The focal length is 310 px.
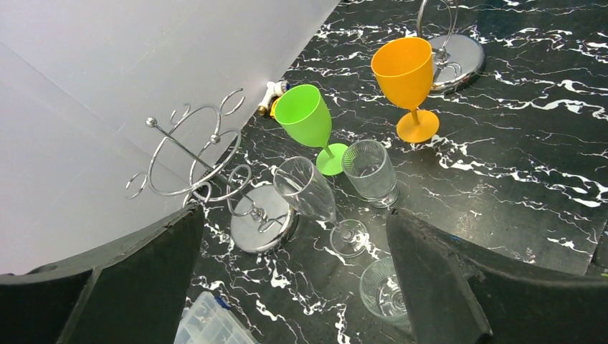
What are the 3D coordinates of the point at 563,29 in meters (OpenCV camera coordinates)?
(0.465, -0.255, 0.538)

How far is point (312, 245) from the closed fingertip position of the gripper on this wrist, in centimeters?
40.9

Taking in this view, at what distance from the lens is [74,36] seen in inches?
20.28

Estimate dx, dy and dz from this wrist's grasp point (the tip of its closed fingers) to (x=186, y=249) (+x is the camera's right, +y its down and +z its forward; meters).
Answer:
(-0.044, 0.013, -0.021)

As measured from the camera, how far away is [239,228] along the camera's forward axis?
2.007ft

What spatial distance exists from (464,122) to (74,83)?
0.680m

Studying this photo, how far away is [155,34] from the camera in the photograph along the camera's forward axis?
600mm

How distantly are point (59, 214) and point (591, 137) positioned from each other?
88.9 cm

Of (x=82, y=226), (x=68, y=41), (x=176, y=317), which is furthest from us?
(x=82, y=226)

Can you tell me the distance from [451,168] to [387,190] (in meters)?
0.122

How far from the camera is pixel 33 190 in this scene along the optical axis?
54.0 cm

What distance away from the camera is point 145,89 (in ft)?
2.032

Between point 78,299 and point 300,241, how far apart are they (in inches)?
19.84

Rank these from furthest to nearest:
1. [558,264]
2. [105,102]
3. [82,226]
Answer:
[82,226] → [105,102] → [558,264]

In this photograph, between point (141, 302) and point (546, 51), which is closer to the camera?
point (141, 302)

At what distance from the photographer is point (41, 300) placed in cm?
5.6

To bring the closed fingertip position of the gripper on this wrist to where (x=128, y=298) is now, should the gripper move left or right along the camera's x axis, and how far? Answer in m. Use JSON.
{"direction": "left", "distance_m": 0.045}

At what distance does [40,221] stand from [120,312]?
64.4 centimetres

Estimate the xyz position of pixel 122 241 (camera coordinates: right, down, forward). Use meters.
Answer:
(-0.056, 0.021, 0.097)

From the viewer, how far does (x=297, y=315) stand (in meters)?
0.492

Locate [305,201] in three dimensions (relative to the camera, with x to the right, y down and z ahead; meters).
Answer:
(0.008, 0.032, 0.367)

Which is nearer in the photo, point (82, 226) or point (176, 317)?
point (176, 317)

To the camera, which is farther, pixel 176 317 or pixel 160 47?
pixel 160 47

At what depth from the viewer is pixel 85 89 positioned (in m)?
0.549

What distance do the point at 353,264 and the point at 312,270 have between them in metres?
0.071

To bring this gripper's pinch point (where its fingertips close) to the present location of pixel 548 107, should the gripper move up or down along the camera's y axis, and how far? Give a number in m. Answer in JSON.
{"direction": "up", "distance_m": 0.123}

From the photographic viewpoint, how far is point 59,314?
6.1cm
